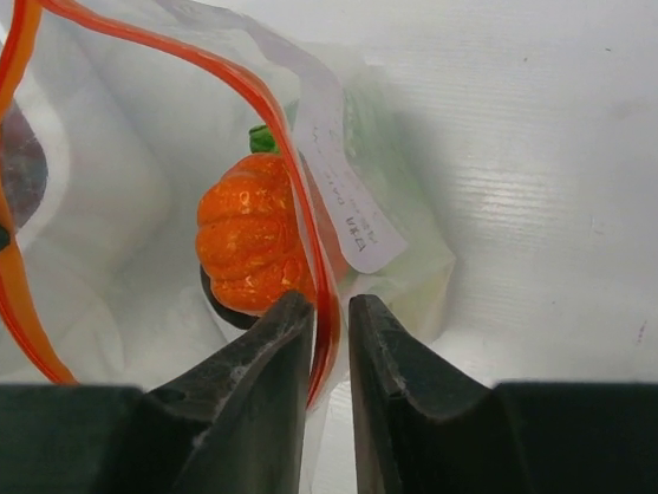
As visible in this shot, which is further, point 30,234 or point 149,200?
point 149,200

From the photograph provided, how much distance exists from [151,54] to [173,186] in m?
0.126

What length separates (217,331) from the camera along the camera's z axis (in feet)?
1.417

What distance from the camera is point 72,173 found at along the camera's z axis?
0.305 m

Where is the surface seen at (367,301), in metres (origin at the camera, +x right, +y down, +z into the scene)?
(0.010, 0.014, 0.128)

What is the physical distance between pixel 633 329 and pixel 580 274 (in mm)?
45

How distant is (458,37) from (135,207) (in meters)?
0.272

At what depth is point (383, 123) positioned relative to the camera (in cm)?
37.8

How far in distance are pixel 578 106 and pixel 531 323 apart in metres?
0.147

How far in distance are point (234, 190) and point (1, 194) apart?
8.5 centimetres

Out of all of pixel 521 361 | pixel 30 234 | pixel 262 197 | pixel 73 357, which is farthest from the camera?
pixel 73 357

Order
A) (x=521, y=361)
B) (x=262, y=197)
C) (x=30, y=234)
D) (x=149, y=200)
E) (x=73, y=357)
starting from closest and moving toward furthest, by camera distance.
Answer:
(x=262, y=197) < (x=30, y=234) < (x=521, y=361) < (x=149, y=200) < (x=73, y=357)

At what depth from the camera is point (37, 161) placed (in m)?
0.316

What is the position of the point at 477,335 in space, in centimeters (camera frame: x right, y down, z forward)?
(10.3, 6.1, 35.1)

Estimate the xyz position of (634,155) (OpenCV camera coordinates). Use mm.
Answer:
(194, -58, 317)

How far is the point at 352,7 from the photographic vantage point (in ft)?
1.289

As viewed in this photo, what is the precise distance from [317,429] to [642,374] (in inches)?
8.91

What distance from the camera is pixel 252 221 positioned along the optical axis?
0.215 metres

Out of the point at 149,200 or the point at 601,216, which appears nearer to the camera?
the point at 601,216

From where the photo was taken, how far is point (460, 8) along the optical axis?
36.1 cm

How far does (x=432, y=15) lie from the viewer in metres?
0.369

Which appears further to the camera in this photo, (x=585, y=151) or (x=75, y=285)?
(x=75, y=285)

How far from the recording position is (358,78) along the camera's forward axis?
388mm
